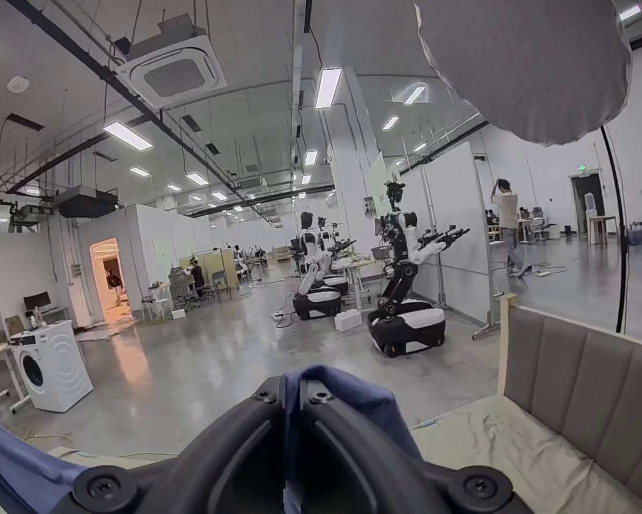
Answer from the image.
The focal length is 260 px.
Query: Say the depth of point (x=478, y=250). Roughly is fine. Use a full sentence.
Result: In camera coordinates, point (x=478, y=250) has a depth of 2.30 m.
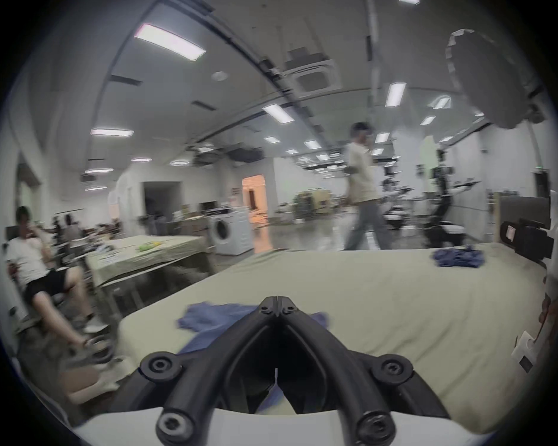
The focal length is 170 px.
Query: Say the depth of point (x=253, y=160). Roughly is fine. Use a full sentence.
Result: In camera coordinates, point (x=253, y=160) has a depth of 7.20 m.
